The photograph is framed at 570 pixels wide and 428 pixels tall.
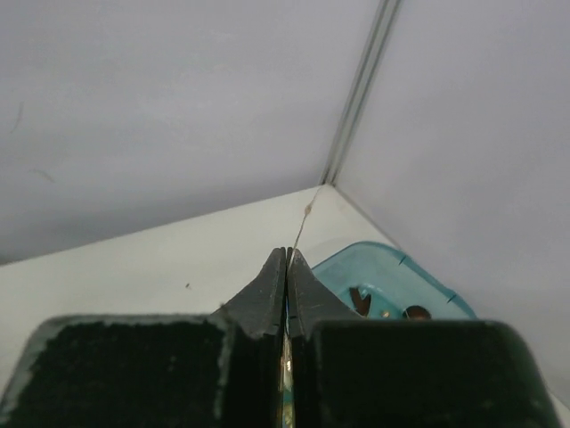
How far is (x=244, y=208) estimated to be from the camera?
0.747m

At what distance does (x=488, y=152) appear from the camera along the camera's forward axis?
57.7cm

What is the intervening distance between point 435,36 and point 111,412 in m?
0.718

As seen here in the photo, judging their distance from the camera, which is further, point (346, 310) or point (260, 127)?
point (260, 127)

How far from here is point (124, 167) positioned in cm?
59.1

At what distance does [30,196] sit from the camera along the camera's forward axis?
21.14 inches

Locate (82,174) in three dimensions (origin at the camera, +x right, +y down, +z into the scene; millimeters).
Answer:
(-335, -68, 559)

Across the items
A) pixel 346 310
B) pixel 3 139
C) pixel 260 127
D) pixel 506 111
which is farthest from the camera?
pixel 260 127

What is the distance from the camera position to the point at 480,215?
2.006 ft

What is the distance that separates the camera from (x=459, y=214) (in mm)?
645

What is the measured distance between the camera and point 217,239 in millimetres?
663

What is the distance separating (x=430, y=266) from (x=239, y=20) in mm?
581

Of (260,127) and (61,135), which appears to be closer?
(61,135)

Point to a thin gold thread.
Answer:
(302, 227)

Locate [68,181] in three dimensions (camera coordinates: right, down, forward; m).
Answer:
(-0.355, -0.056, 0.554)

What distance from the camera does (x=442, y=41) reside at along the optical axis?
597mm

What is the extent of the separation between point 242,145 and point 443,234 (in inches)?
17.09

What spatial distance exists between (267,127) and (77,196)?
14.43 inches
